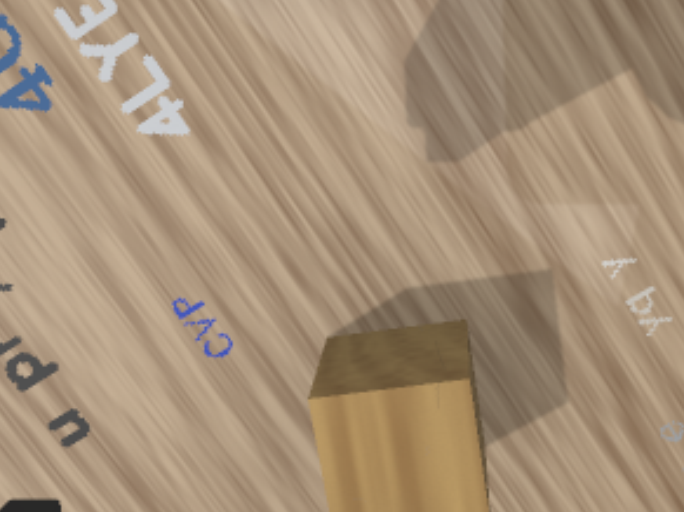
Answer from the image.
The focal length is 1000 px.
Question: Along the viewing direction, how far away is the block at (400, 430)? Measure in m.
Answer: The camera sees the block at (400, 430) at a depth of 0.193m.

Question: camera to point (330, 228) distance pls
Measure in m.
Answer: The estimated depth of point (330, 228) from the camera is 0.214m.

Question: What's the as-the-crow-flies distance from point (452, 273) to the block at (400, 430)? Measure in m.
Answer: The distance from point (452, 273) to the block at (400, 430) is 0.039m.

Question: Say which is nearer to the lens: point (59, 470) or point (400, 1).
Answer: Between point (59, 470) and point (400, 1), the one that comes first in depth is point (400, 1).

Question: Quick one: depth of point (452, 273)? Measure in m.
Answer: Along the camera's viewing axis, point (452, 273) is 0.215m out.

